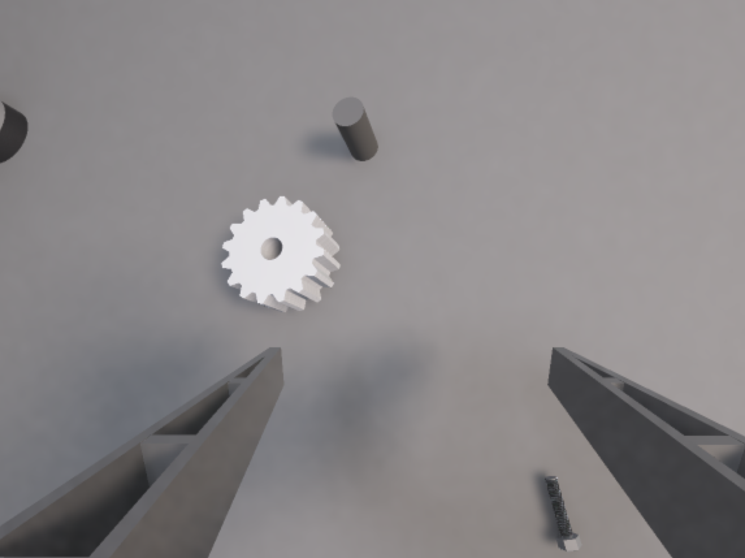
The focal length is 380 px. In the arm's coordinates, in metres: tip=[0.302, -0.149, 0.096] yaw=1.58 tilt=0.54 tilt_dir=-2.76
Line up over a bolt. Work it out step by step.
Bolt: pixel (563, 522)
Going straight down, the gripper lands at: (433, 372)
Error right in the image ≈ 0.051 m
Error up in the image ≈ -0.059 m
Image right, in the arm's axes = (cos(yaw), sin(yaw)) = (cos(1.58), sin(1.58)) = (-0.009, 1.000)
Image up, in the arm's axes = (-sin(yaw), cos(yaw)) = (-1.000, -0.009)
Move = error right * image right + error up * image up = 0.051 * (-0.009, 1.000) + (-0.059) * (-1.000, -0.009) = (0.059, 0.052) m
Target = tip + move = (0.302, -0.149) + (0.059, 0.052) = (0.361, -0.097) m
Length of the move = sqrt(0.059^2 + 0.052^2) = 0.079 m
Lined up already (within 0.02 m)? 0.079 >= 0.02, so no
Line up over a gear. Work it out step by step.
Gear: pixel (294, 258)
Going straight down, the gripper lands at: (433, 372)
Error right in the image ≈ -0.064 m
Error up in the image ≈ 0.054 m
Image right, in the arm's axes = (cos(yaw), sin(yaw)) = (cos(1.58), sin(1.58)) = (-0.009, 1.000)
Image up, in the arm's axes = (-sin(yaw), cos(yaw)) = (-1.000, -0.009)
Move = error right * image right + error up * image up = -0.064 * (-0.009, 1.000) + 0.054 * (-1.000, -0.009) = (-0.053, -0.064) m
Target = tip + move = (0.302, -0.149) + (-0.053, -0.064) = (0.249, -0.213) m
Length of the move = sqrt((-0.053)^2 + (-0.064)^2) = 0.083 m
Lined up already (within 0.02 m)? 0.083 >= 0.02, so no
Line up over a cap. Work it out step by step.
Cap: pixel (355, 129)
Going straight down, the gripper lands at: (433, 372)
Error right in the image ≈ -0.033 m
Error up in the image ≈ 0.118 m
Image right, in the arm's axes = (cos(yaw), sin(yaw)) = (cos(1.58), sin(1.58)) = (-0.009, 1.000)
Image up, in the arm's axes = (-sin(yaw), cos(yaw)) = (-1.000, -0.009)
Move = error right * image right + error up * image up = -0.033 * (-0.009, 1.000) + 0.118 * (-1.000, -0.009) = (-0.118, -0.034) m
Target = tip + move = (0.302, -0.149) + (-0.118, -0.034) = (0.184, -0.183) m
Length of the move = sqrt((-0.118)^2 + (-0.034)^2) = 0.123 m
Lined up already (within 0.02 m)? 0.123 >= 0.02, so no
